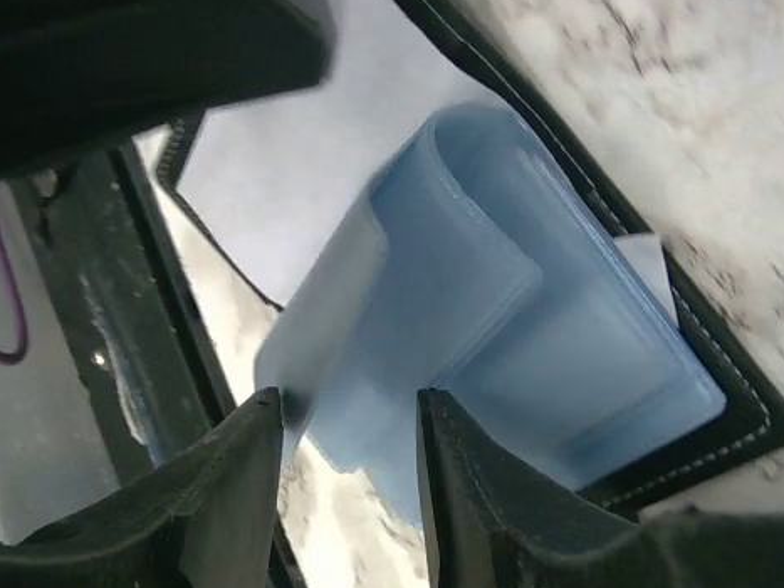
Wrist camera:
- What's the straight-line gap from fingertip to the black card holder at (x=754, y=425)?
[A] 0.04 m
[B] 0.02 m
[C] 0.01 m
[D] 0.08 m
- [D] 0.08 m
